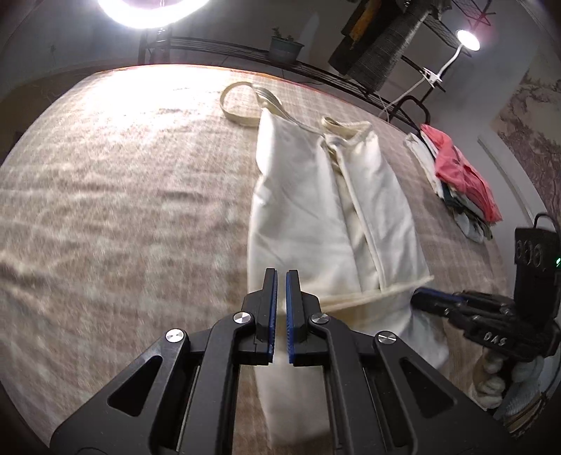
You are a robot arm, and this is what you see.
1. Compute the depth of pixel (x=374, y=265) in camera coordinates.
182 mm
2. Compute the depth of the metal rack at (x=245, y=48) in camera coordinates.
790 mm
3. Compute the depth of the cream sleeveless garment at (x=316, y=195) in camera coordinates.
203 mm
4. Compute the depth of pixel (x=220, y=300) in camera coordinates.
133 mm
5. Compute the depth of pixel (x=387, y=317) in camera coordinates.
153 mm
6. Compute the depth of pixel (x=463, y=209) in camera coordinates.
317 mm
